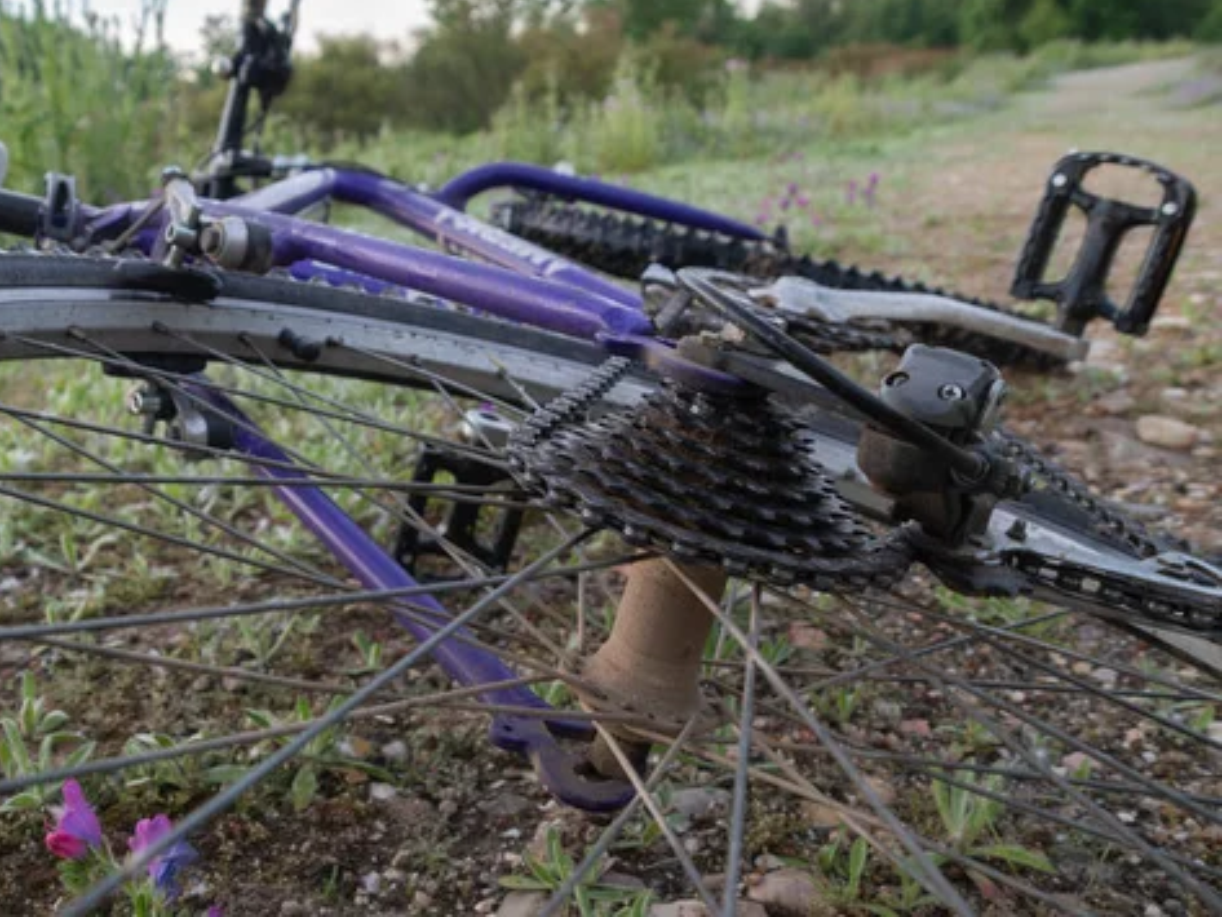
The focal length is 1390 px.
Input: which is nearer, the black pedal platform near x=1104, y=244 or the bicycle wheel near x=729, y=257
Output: black pedal platform
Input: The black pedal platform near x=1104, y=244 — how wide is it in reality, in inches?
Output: 3.9
